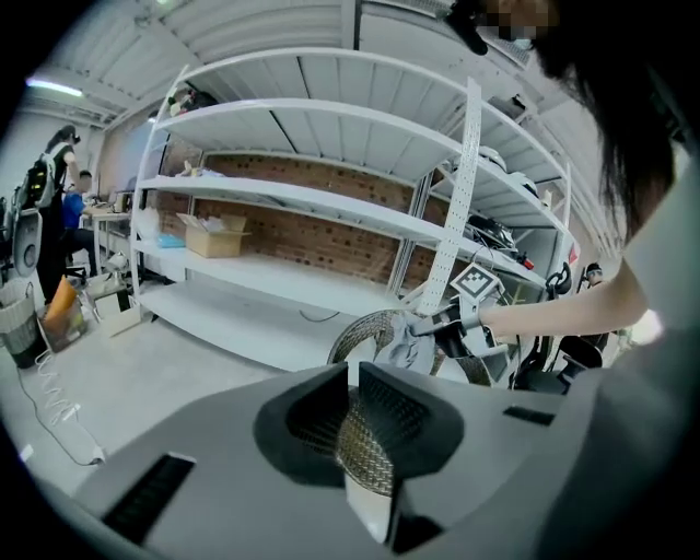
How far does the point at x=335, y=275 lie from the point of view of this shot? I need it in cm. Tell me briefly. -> Approximately 122.0 centimetres.
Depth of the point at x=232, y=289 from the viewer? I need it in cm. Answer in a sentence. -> Its depth is about 134.9 centimetres.
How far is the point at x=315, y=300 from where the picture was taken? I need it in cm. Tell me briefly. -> 73.2 centimetres from the camera.
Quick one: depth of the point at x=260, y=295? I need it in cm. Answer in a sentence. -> It's about 137.1 centimetres away.
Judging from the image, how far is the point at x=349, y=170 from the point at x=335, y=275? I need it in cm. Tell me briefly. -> 84.0 centimetres
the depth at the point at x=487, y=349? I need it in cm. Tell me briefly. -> Close to 21.3 centimetres.
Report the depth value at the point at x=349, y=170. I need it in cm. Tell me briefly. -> Close to 114.9 centimetres.
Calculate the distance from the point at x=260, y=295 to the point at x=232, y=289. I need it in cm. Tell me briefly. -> Somewhere around 30.5 centimetres.
